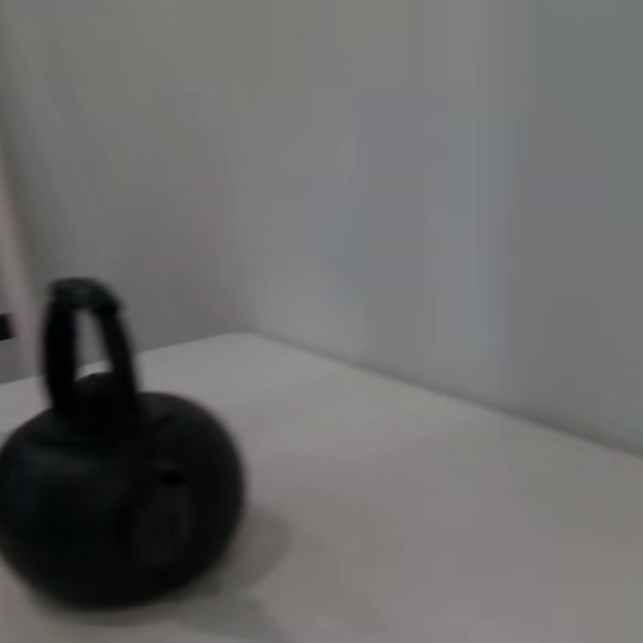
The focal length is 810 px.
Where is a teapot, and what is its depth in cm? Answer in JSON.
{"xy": [113, 497], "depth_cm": 38.0}
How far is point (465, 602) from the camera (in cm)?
39.2
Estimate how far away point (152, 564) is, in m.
0.382
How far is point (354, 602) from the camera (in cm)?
39.9
